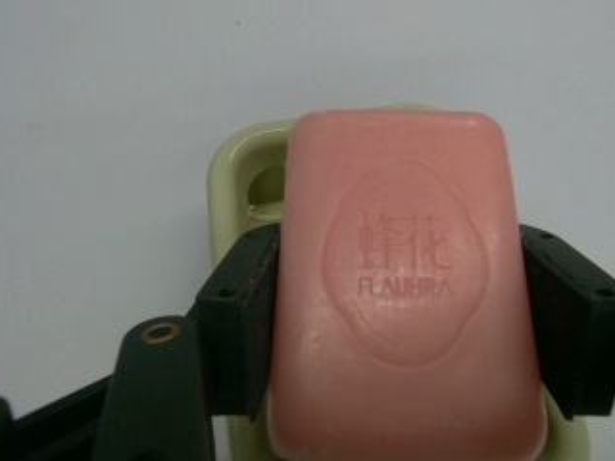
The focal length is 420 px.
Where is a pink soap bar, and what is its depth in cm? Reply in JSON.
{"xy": [404, 373], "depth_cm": 7.4}
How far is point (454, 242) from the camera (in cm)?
8.3
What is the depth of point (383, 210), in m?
0.085
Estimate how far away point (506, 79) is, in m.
0.192
